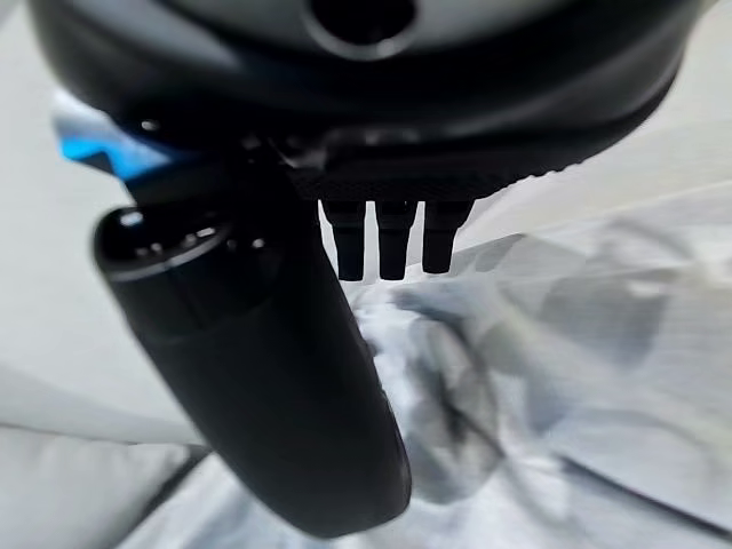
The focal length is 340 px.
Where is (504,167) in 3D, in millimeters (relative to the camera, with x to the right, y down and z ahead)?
(27, -23, 67)

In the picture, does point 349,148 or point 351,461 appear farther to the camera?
point 351,461

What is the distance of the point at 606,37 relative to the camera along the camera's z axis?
4.8 centimetres

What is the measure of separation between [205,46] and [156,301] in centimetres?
4.1

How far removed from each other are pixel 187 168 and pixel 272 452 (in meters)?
0.065

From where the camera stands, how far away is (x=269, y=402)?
0.247 ft

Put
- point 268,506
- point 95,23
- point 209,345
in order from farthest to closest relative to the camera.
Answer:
1. point 268,506
2. point 209,345
3. point 95,23

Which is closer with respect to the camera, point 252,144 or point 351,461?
point 252,144

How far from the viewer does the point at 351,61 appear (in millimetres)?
48

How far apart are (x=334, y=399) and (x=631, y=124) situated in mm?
83

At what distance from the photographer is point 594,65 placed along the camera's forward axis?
1.99 inches

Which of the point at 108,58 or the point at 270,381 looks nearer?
the point at 108,58

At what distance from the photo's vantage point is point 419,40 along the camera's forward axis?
0.047 metres

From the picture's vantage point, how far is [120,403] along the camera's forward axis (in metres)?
0.439

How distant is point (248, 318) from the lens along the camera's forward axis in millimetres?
66

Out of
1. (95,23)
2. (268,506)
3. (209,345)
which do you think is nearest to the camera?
(95,23)

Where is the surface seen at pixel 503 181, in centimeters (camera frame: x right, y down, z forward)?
(2.9, -2.2, 7.2)

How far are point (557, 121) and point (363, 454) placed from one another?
0.087 m

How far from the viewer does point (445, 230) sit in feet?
0.453

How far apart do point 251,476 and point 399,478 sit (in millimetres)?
47

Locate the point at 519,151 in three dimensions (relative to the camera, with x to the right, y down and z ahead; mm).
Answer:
(28, -25, 63)

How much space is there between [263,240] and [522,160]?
0.051 meters

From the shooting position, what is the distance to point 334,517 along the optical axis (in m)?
0.099
